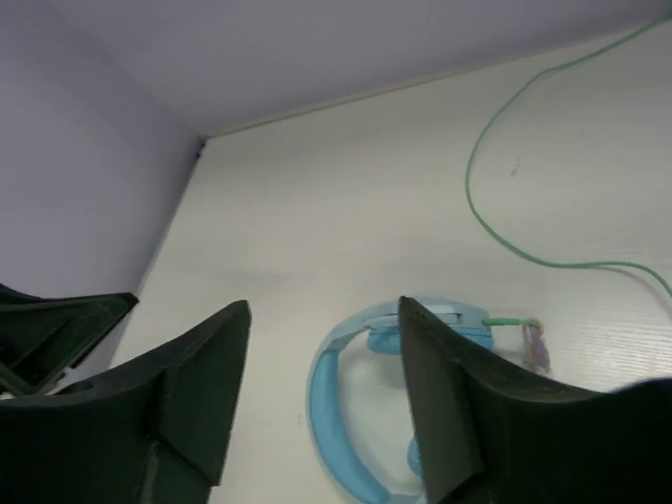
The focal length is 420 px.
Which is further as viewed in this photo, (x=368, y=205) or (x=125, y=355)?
(x=125, y=355)

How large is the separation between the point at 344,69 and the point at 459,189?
1.022ft

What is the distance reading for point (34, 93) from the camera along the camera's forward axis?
695 millimetres

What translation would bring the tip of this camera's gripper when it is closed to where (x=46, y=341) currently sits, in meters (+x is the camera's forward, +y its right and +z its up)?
(0.141, -0.201, -0.042)

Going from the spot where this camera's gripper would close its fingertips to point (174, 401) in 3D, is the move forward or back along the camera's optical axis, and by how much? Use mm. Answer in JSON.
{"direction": "back", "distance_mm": 68}

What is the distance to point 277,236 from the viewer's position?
647mm

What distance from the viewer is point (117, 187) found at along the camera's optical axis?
2.655 ft

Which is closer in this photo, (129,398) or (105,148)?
(129,398)

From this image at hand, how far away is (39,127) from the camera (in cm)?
70.2

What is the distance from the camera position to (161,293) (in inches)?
29.06

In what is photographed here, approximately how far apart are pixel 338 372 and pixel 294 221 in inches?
10.09

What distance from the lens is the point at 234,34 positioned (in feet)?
2.198

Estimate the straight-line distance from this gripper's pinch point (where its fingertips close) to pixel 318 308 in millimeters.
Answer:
396

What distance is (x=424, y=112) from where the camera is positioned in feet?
1.987

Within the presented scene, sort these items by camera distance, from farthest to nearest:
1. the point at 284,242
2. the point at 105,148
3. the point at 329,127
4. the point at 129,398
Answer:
1. the point at 105,148
2. the point at 329,127
3. the point at 284,242
4. the point at 129,398

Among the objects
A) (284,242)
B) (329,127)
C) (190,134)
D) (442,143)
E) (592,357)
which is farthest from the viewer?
(190,134)

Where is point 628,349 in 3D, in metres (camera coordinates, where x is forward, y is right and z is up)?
(0.350, 0.248, -0.080)

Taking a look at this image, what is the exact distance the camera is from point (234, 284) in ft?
2.128

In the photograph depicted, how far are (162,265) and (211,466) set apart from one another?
0.739 m

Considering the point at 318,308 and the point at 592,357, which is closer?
the point at 592,357

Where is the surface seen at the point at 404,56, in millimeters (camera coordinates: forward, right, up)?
(628, 102, 303)

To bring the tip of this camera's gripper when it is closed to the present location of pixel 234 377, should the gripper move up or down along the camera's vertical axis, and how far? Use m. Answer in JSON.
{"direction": "down", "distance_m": 0.018}

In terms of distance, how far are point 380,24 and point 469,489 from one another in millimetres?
637

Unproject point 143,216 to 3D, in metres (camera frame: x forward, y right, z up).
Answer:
(0.853, -0.402, 0.079)

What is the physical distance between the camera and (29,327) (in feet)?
0.941

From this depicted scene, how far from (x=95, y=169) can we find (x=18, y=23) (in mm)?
250

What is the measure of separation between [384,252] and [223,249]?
30.9 cm
